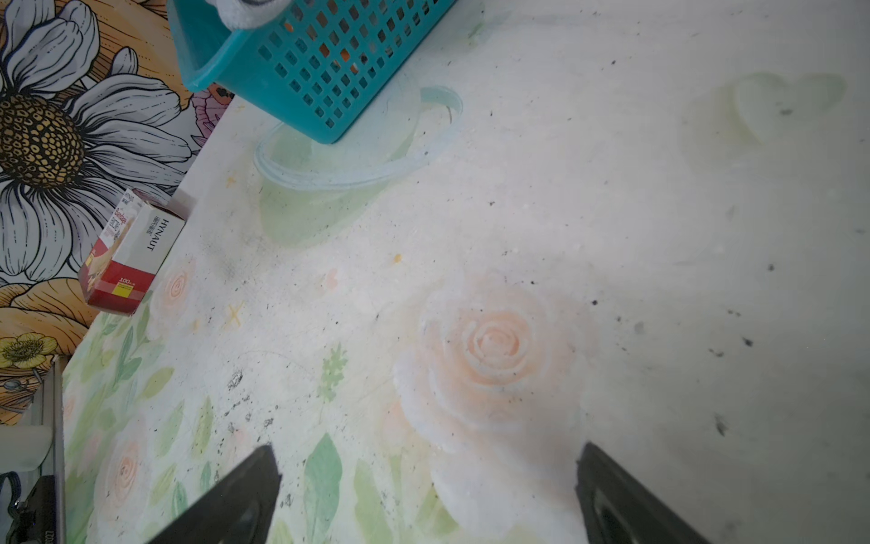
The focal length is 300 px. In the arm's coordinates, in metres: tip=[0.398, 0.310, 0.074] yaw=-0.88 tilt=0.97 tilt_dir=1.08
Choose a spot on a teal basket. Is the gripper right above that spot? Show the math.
Teal basket: pixel (309, 66)
Spot straight below the gripper: (486, 449)
Error right in the image ≈ -0.091 m
Error up in the image ≈ 0.236 m
Image right, in the arm's axes = (cos(yaw), sin(yaw)) = (cos(-0.88), sin(-0.88)) = (0.637, -0.771)
Image up, in the arm's axes = (-sin(yaw), cos(yaw)) = (0.771, 0.637)
Move = error right · image right + error up · image up = -0.091 · (0.637, -0.771) + 0.236 · (0.771, 0.637) = (0.124, 0.220) m
Goal = tip + move = (0.398, 0.310) + (0.124, 0.220) = (0.522, 0.530) m
Distance to move = √(0.124² + 0.220²) = 0.253 m
Lined up (within 0.02 m)? 0.253 ≥ 0.02, so no
